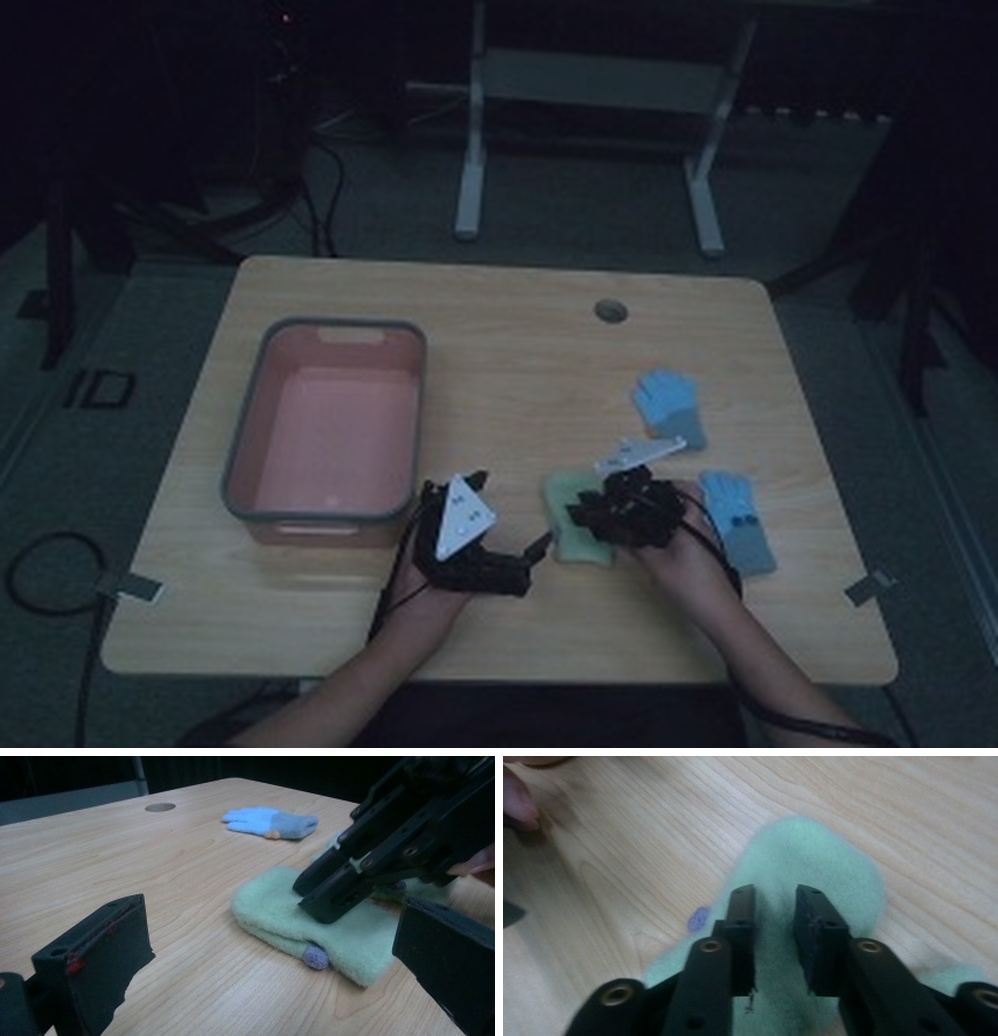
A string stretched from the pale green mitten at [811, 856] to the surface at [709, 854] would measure 6.3 cm.
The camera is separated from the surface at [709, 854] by 14.4 cm.
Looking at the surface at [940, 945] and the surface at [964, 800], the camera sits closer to the surface at [940, 945].
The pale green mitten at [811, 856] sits 10.5 cm from the camera.
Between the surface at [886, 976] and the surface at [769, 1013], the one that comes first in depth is the surface at [886, 976].
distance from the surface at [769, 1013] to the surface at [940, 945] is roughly 9.1 cm
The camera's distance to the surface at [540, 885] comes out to 14.2 cm.
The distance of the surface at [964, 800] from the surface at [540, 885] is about 25.1 cm.
